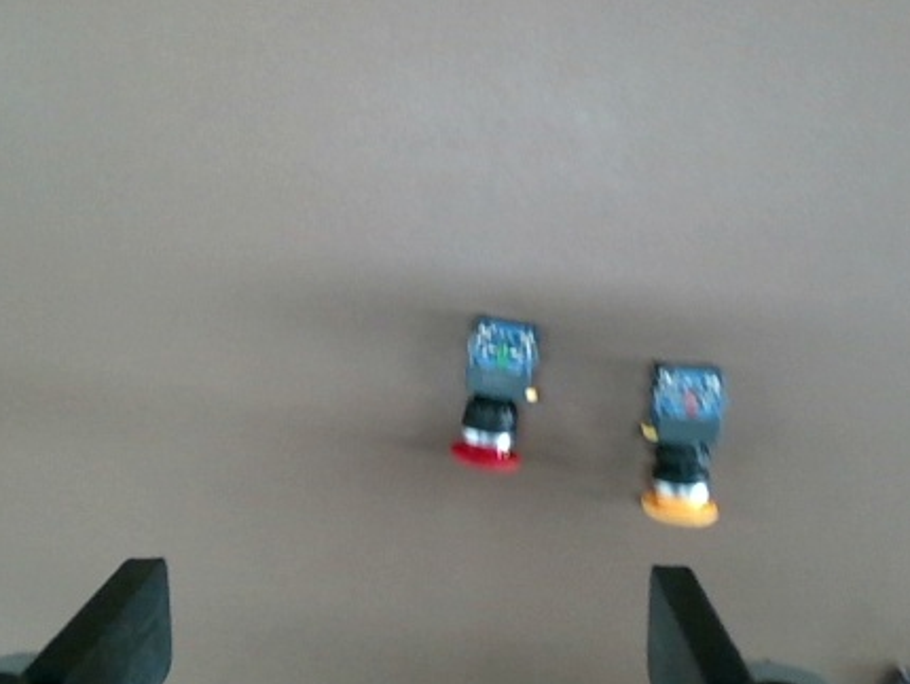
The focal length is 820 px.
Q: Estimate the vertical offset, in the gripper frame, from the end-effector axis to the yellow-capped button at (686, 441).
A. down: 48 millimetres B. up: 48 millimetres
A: A
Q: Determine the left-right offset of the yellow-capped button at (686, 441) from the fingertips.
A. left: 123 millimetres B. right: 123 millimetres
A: B
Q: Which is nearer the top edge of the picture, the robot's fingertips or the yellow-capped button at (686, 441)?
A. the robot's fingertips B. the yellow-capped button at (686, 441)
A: B
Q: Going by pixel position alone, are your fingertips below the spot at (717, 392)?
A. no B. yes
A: B
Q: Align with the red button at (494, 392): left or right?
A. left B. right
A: B
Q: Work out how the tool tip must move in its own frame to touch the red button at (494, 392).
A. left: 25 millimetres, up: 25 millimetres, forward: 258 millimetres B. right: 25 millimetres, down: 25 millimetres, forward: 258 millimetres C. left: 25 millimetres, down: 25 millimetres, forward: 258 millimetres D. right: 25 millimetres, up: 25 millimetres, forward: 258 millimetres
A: B
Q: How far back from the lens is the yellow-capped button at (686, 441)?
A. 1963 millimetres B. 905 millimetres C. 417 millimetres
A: C
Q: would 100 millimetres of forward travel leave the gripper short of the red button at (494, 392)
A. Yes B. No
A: A
